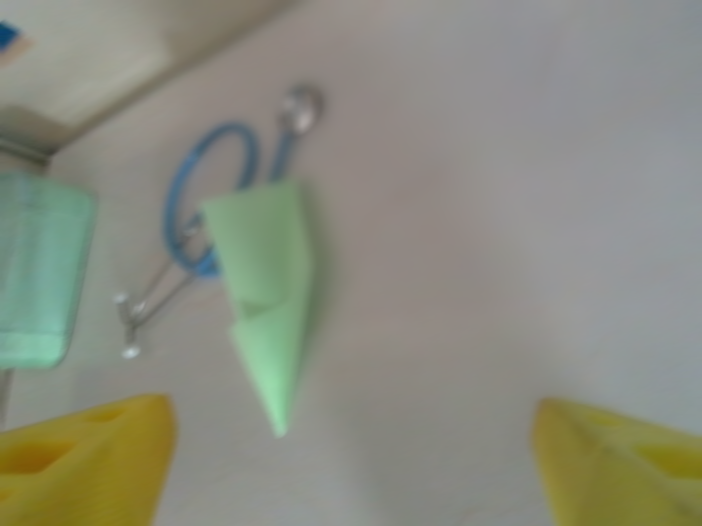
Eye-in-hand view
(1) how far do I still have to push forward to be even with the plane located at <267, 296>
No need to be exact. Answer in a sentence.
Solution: The approach-axis offset between the TCP and the plane located at <267, 296> is 226 mm.
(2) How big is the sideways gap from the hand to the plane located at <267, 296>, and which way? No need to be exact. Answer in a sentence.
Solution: For the fingers to line up with the plane located at <267, 296>, the hand should shift 69 mm to the left.
